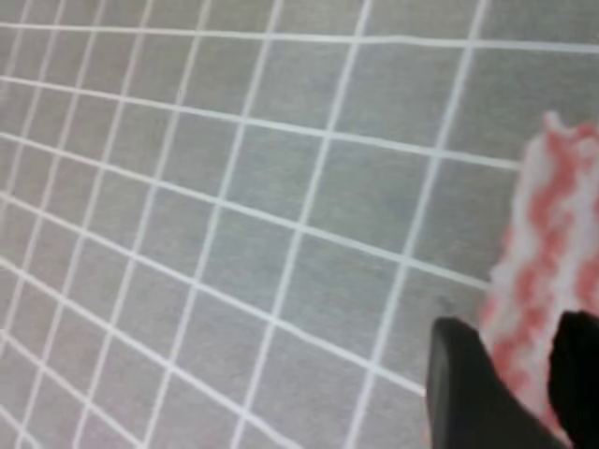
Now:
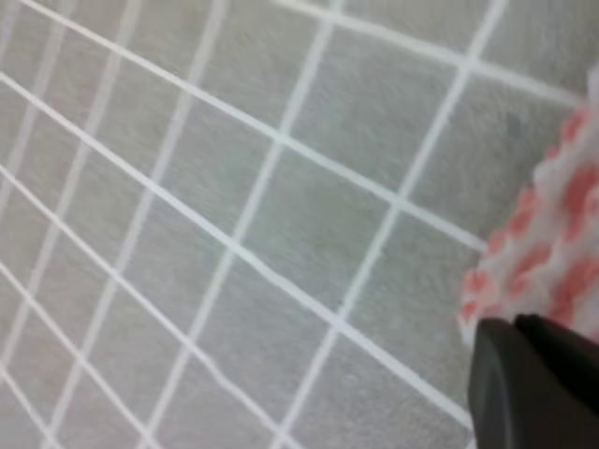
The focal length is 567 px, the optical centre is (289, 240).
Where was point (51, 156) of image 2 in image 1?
[78, 345]
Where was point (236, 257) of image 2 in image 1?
[246, 424]
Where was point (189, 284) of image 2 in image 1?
out of view
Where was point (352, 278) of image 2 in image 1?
[343, 435]
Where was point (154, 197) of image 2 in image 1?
[171, 376]
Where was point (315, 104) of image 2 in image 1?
[294, 291]
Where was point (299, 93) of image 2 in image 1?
[281, 283]
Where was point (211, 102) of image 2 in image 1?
[212, 293]
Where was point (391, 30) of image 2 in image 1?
[343, 233]
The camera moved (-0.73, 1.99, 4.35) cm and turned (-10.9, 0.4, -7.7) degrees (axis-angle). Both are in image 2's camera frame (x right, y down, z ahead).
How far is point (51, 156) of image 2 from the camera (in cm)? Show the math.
Same point in image 1: (78, 345)
Lens distortion: small
Without the rotation = (78, 345) rotated by (10.9, -0.4, 7.7) degrees = (71, 207)
Parallax in y = 207 − 156 = 51 px
Pixels from centre = 207 − 240 = -33 px
Depth = (focal length × move down − pixels from centre × move ahead) / parallax = (567 × 1.99 − (-33) × 4.35) / 51 = (1128.33 − (-143.55)) / 51 = 1271.88 / 51 = 24.9 cm
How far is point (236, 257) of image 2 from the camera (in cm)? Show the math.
Same point in image 1: (246, 424)
Lens distortion: small
Without the rotation = (246, 424) rotated by (10.9, -0.4, 7.7) degrees = (228, 304)
Parallax in y = 304 − 257 = 47 px
Pixels from centre = 304 − 240 = 64 px
Depth = (focal length × move down − pixels from centre × move ahead) / parallax = (567 × 1.99 − 64 × 4.35) / 47 = (1128.33 − 278.4) / 47 = 849.93 / 47 = 18.1 cm
